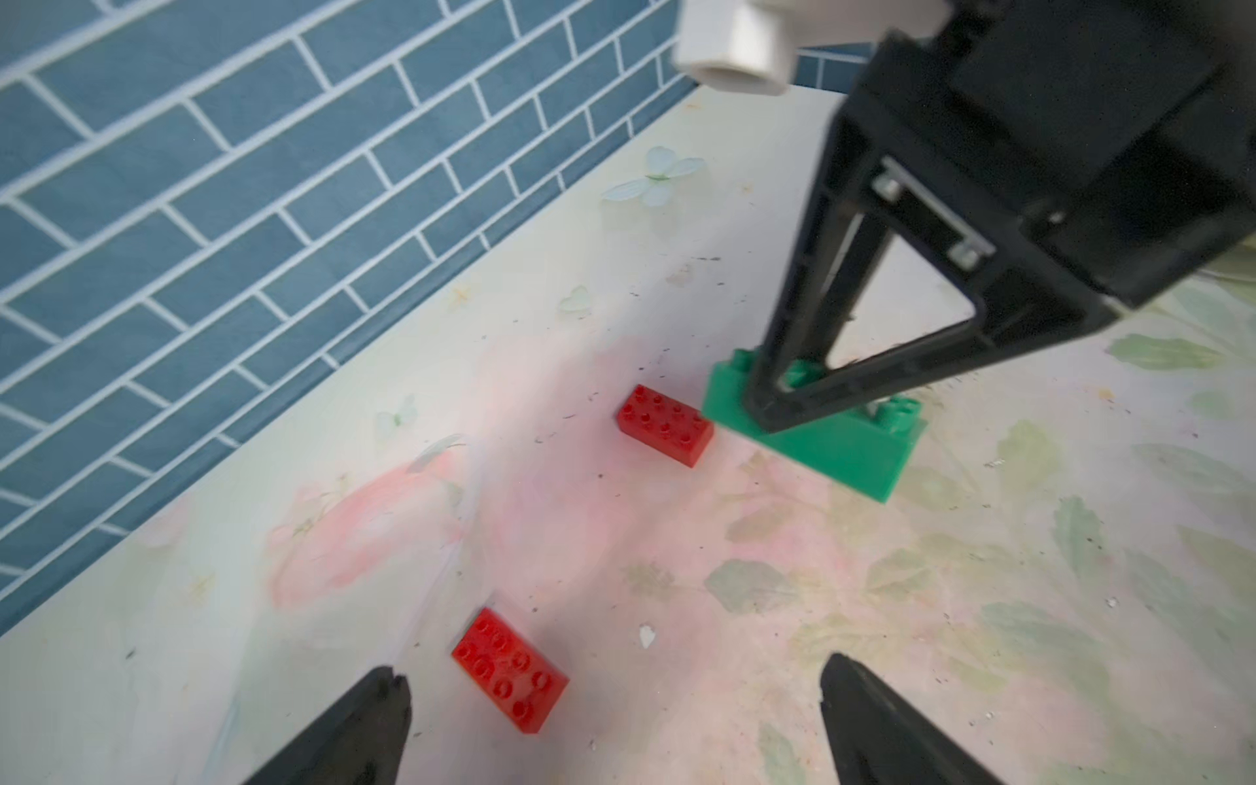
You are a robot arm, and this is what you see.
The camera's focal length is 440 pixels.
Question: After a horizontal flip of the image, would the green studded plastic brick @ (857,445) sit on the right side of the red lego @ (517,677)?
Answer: no

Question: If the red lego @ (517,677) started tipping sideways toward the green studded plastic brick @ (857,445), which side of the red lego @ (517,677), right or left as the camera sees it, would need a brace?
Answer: right

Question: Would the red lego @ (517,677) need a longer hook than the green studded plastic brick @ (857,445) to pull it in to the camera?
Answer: yes

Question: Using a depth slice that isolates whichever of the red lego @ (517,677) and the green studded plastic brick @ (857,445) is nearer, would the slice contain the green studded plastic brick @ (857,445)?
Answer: yes

